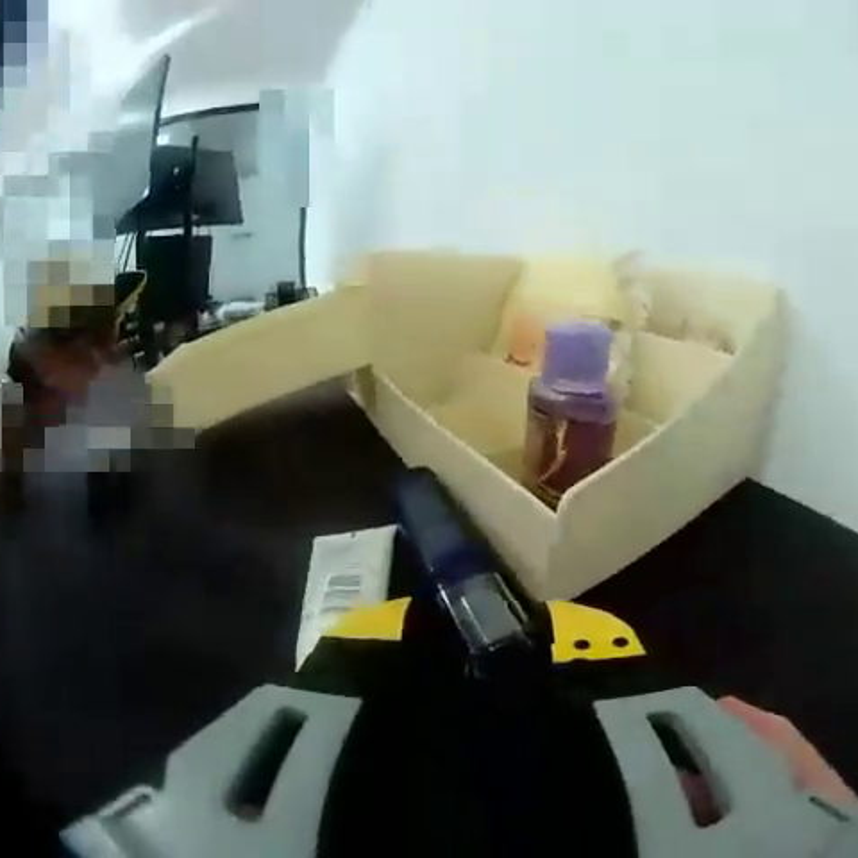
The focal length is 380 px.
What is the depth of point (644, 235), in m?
0.289
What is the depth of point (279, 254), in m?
2.199
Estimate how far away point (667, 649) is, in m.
0.124
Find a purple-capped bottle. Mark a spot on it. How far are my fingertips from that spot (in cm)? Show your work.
Where the fingertips would meet: at (515, 582), depth ~ 12.8 cm
Purple-capped bottle: at (572, 410), depth ~ 14.2 cm
Forward = object depth - fingertip depth = 14.2 - 12.8 = 1.4 cm
Right of the fingertips ~ 2.3 cm
Down from the fingertips ~ -6.2 cm
Total distance = sqrt(forward**2 + right**2 + down**2) = sqrt(1.4**2 + 2.3**2 + (-6.2)**2) = 6.8 cm
